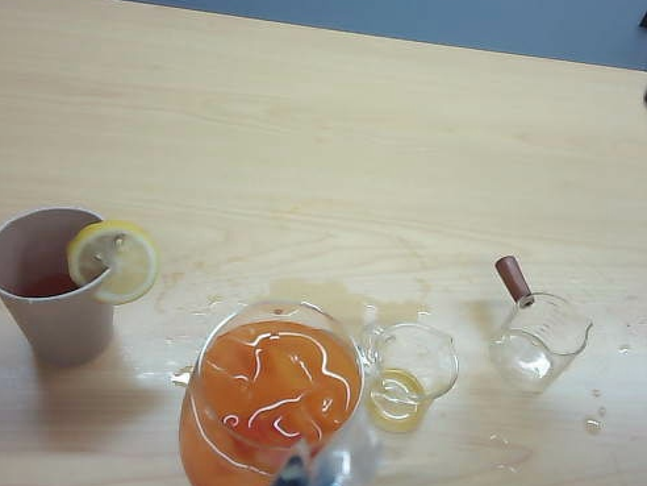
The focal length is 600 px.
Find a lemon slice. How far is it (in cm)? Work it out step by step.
Pixel: (115, 246)
Edge pixels: (112, 220), (112, 303)
Apparent size = 303 − 220 = 83 px
Real size ≈ 5.1 cm
Depth = focal length × real size / apparent size = 600 × 5.1 / 83 = 36.9 cm
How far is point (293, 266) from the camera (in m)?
0.518
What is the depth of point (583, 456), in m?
0.459
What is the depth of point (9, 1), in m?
0.681
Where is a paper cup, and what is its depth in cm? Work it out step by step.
Pixel: (66, 325)
Edge pixels: (37, 209), (57, 363)
Apparent size = √((57 − 37)² + (363 − 209)²) = 155 px
Real size ≈ 10.5 cm
Depth = focal length × real size / apparent size = 600 × 10.5 / 155 = 40.6 cm
